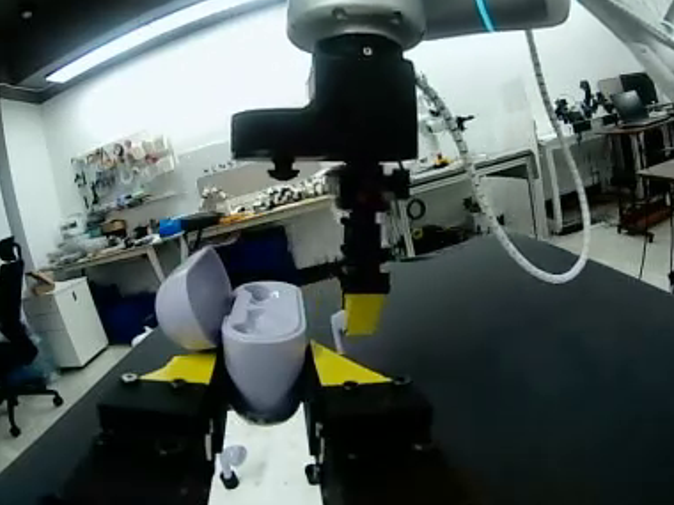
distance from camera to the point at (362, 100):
7.9 inches
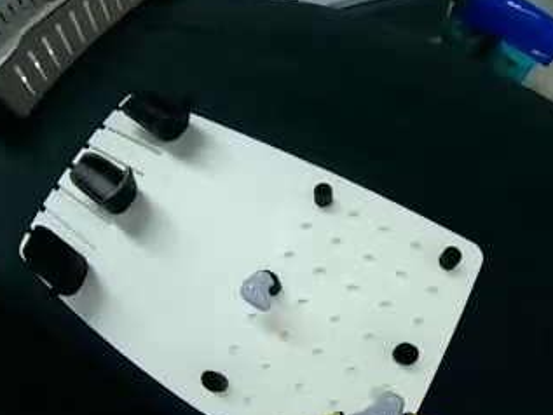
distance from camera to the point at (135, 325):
7.9 inches
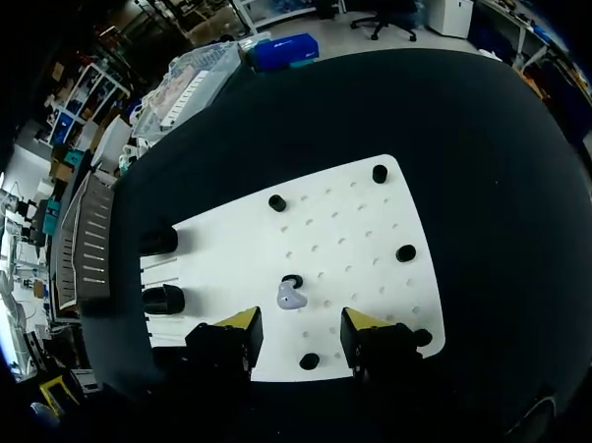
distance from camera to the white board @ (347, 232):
5.7 inches
